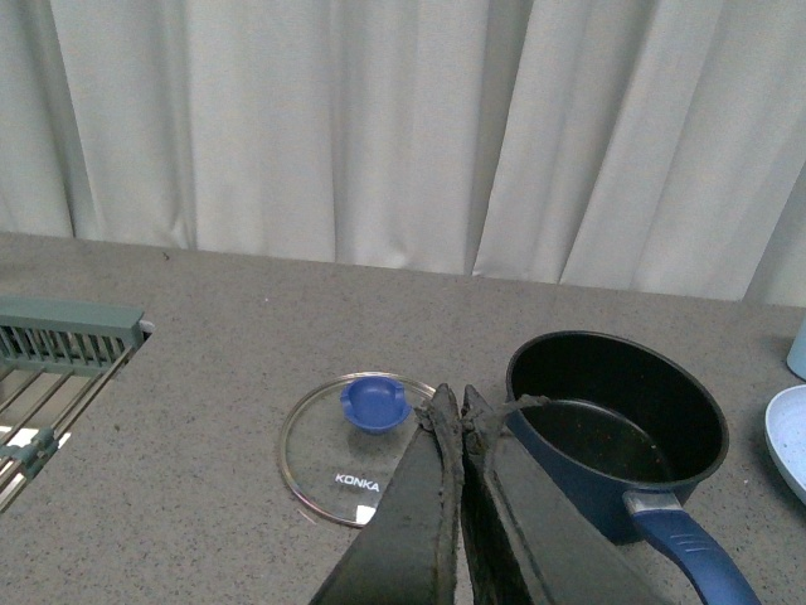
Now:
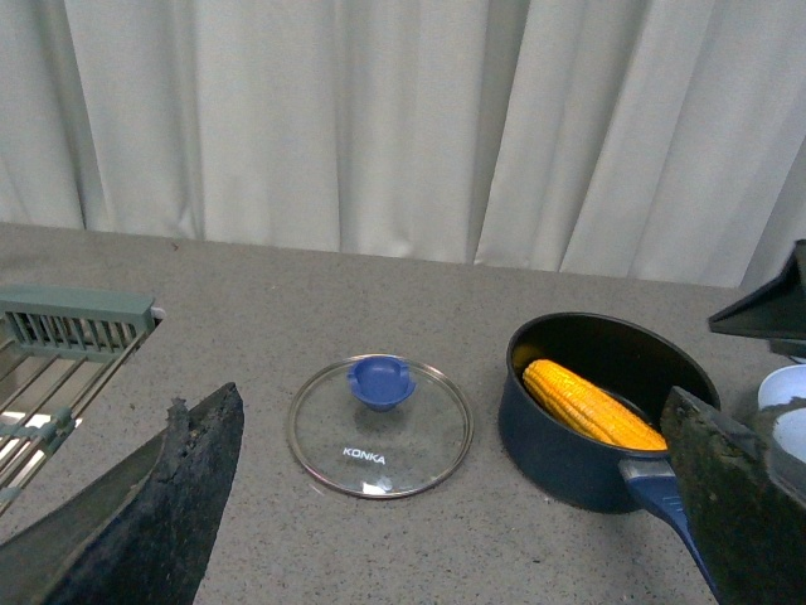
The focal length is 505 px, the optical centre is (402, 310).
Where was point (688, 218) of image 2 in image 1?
[691, 230]
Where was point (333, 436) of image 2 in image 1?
[325, 460]
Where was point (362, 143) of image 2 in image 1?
[358, 151]
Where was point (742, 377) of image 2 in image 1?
[747, 396]
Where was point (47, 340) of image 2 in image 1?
[32, 354]
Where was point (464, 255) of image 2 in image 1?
[462, 266]
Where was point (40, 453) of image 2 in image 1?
[20, 476]
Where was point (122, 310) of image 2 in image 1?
[110, 324]
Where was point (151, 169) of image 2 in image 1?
[142, 177]
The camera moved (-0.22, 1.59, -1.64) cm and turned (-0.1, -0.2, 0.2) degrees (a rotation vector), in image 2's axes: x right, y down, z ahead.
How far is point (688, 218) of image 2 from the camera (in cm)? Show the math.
Same point in image 1: (691, 230)
Lens distortion: small
Without the rotation = (691, 230) rotated by (0.1, 0.2, -0.2) degrees = (693, 228)
Parallax in y = 228 - 218 = 10 px
Pixels from centre = 228 - 310 = -82 px
Depth = (focal length * move down - pixels from centre * move ahead) / parallax = (505 * 1.59 - (-82) * (-1.64)) / 10 = (802.95 - 134.48) / 10 = 668.47 / 10 = 66.8 cm
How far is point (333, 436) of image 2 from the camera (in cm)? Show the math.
Same point in image 1: (325, 460)
Lens distortion: small
Without the rotation = (325, 460) rotated by (0.1, 0.2, -0.2) degrees = (327, 459)
Parallax in y = 459 - 436 = 23 px
Pixels from centre = 459 - 310 = 149 px
Depth = (focal length * move down - pixels from centre * move ahead) / parallax = (505 * 1.59 - 149 * (-1.64)) / 23 = (802.95 - (-244.36)) / 23 = 1047.31 / 23 = 45.5 cm
